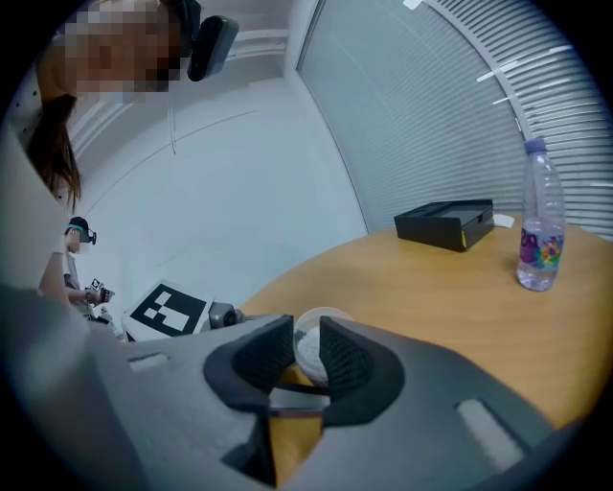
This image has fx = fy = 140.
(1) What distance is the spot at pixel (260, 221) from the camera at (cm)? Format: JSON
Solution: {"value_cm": 116.7}
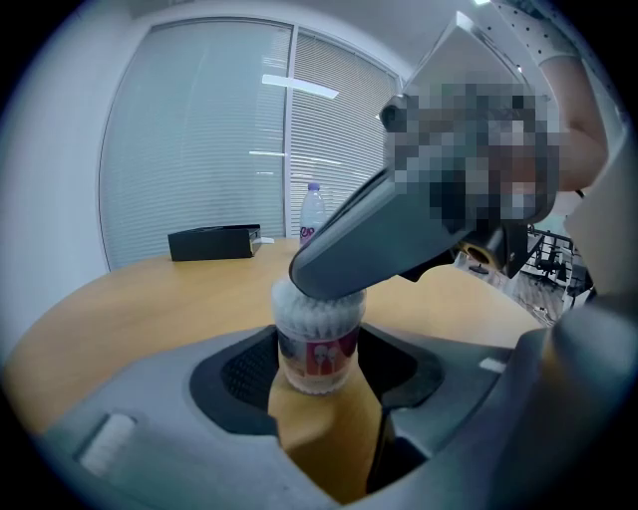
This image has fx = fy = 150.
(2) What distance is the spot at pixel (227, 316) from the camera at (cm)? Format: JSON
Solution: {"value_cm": 16.5}
